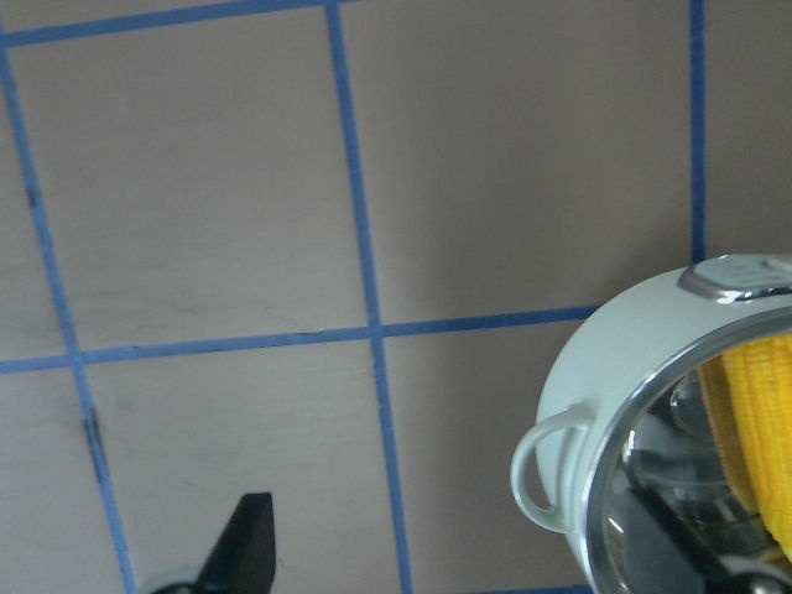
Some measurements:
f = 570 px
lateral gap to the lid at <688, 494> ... 0.19 meters to the right.
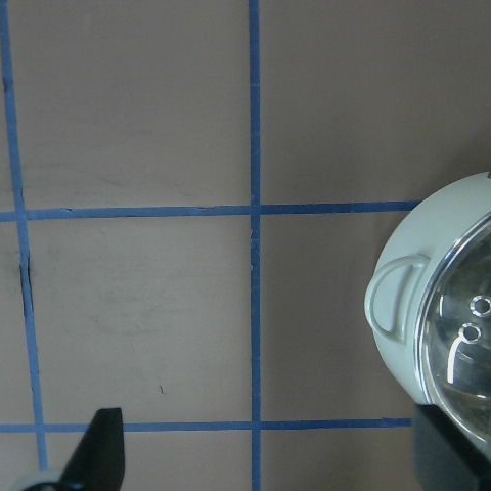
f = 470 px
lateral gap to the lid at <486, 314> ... 0.23 meters to the right.
